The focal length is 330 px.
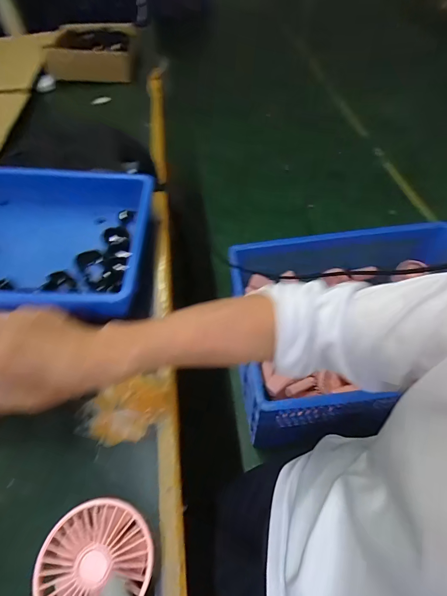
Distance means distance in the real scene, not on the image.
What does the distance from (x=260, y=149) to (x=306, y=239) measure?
3.207ft

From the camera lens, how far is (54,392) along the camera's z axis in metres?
0.292

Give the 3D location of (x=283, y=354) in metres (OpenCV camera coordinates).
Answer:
(0.061, 0.057, 0.330)

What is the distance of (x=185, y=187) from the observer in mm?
1651

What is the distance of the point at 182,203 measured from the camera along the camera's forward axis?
1.672 meters

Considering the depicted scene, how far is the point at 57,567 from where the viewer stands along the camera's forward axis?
0.252 metres

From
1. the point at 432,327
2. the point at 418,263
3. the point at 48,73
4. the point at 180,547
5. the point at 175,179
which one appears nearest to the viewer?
the point at 432,327

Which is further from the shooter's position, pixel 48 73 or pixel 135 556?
pixel 48 73

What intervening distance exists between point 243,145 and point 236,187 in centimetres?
23.0

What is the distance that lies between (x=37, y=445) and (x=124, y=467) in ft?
0.337

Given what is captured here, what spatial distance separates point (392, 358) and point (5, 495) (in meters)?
0.391

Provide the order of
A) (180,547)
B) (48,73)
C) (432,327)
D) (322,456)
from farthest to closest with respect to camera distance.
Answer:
(48,73)
(322,456)
(180,547)
(432,327)

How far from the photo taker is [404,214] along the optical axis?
151.7cm

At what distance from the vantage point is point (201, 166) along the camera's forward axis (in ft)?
5.353

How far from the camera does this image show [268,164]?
1747mm

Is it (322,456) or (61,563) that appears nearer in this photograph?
(61,563)

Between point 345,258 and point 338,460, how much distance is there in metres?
0.677

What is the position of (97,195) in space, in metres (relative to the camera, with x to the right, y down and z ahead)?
(-0.206, -0.167, 0.531)

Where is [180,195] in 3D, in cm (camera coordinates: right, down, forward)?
(-22.2, -52.3, 166.2)

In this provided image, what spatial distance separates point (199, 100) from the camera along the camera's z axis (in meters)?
1.578

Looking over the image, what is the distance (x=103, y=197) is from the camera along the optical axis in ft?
1.752

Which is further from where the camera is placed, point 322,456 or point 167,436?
point 322,456
